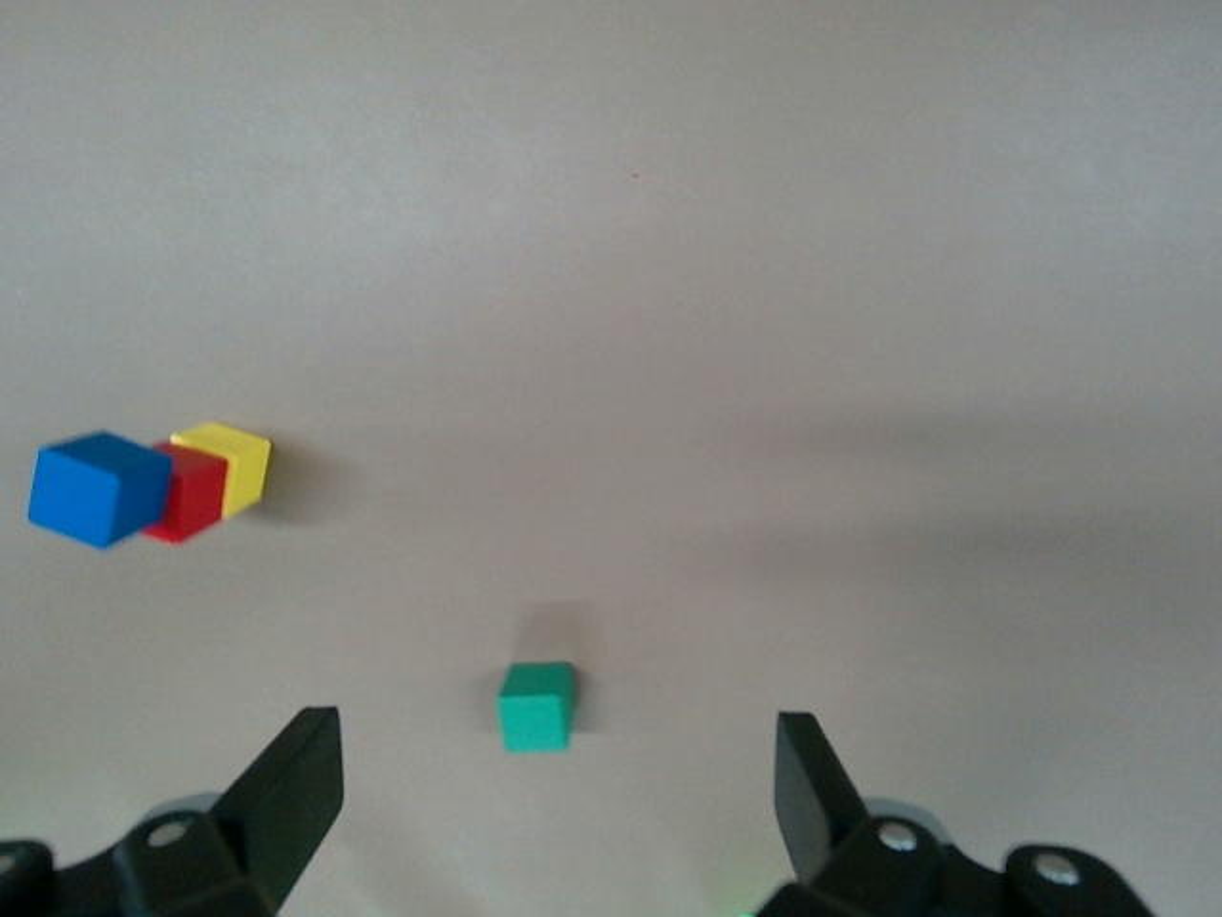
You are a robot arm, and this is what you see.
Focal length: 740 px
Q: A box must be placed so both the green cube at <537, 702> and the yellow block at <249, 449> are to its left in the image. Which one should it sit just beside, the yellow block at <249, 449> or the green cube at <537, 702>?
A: the green cube
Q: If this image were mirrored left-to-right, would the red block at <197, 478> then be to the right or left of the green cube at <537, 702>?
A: right
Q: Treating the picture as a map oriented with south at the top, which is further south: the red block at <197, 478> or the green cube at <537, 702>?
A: the red block
